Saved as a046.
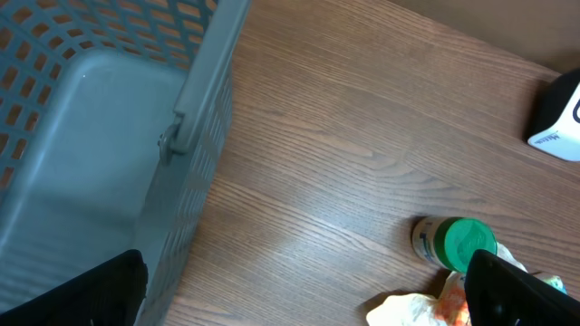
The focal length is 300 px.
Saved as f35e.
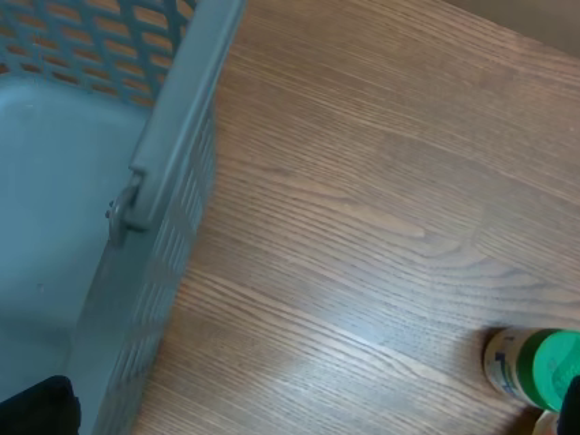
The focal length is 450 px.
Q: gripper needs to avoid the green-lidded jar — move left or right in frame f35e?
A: Left
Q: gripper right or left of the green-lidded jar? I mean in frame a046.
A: Left
